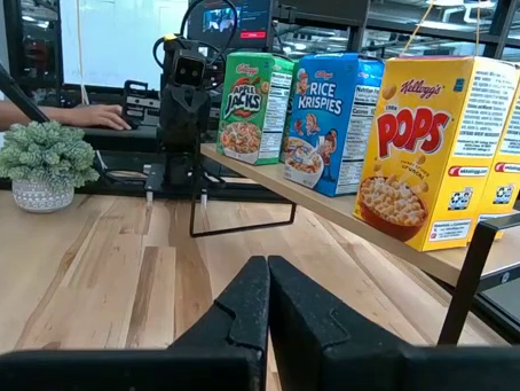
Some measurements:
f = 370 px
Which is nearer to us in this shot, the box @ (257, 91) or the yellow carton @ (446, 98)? The yellow carton.
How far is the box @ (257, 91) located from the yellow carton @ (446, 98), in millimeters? Approx. 230 mm.
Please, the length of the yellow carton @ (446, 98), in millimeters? Approx. 117 mm.
